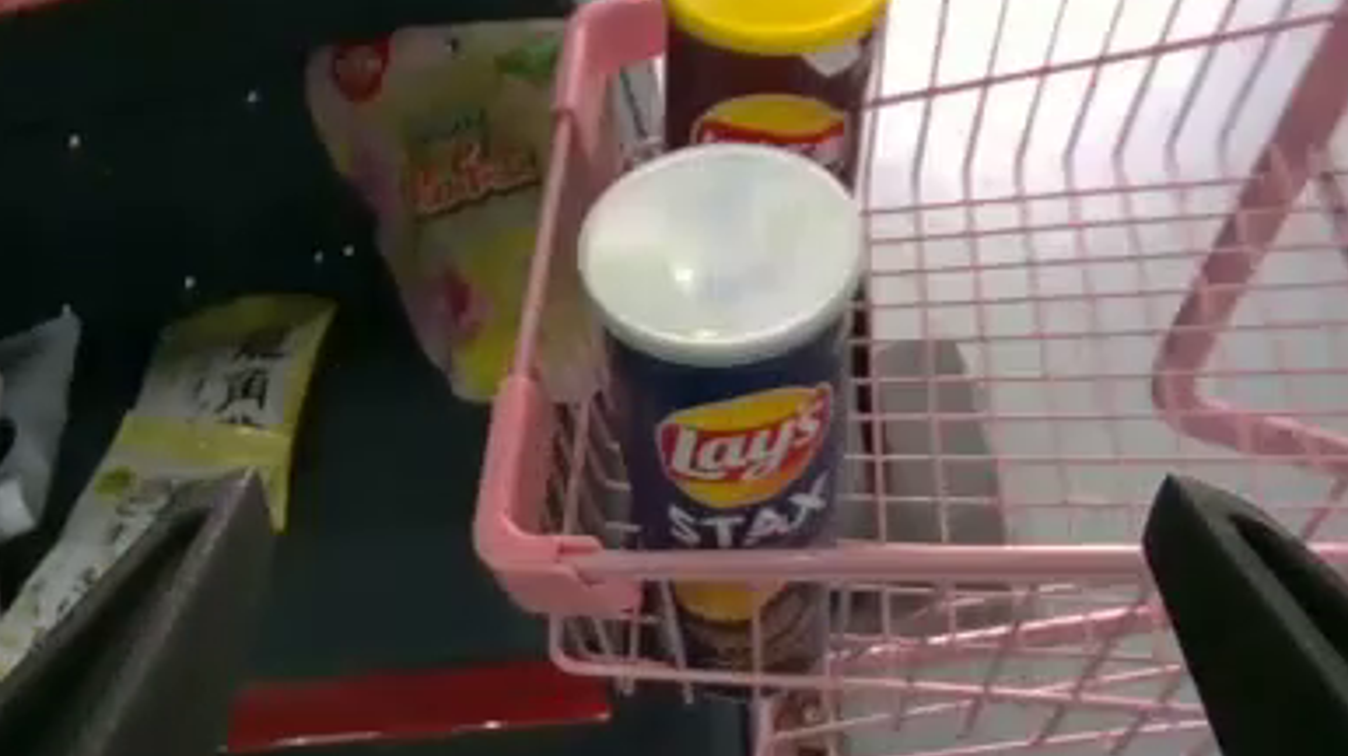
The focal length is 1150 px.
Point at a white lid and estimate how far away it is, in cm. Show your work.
Location: (726, 250)
Edges: (579, 255), (863, 255)
Size in pixels = 863 - 579 = 284 px
Real size ~ 6.8 cm
Depth = focal length * real size / size in pixels = 1150 * 6.8 / 284 = 27.5 cm
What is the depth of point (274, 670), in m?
0.632
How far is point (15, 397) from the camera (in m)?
0.771
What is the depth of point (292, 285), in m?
0.780
